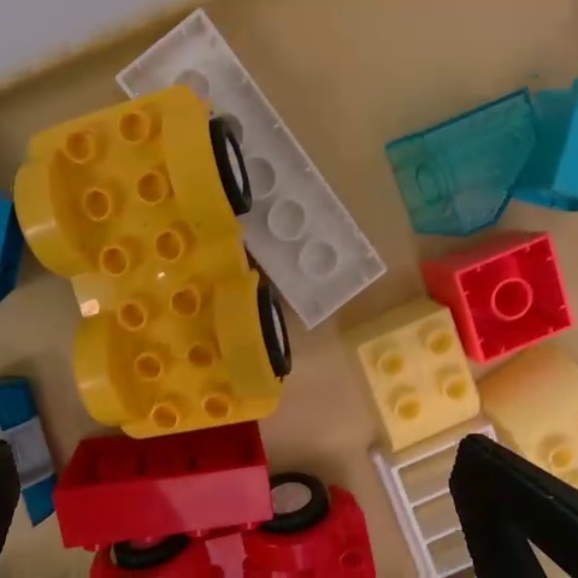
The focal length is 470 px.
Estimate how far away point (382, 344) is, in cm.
15.2
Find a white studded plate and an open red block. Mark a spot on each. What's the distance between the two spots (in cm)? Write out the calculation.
White studded plate: at (287, 217), depth ≈ 15.2 cm
Open red block: at (163, 488), depth ≈ 14.1 cm
Difference in the image plane ≈ 9.2 cm
Depth difference = 15.2 - 14.1 = 1.1 cm
Distance = √(difference in the image plane² + depth difference²) = √(9.2² + 1.1²) = 9.3 cm
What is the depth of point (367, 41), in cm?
15.5
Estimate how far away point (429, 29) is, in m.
0.155
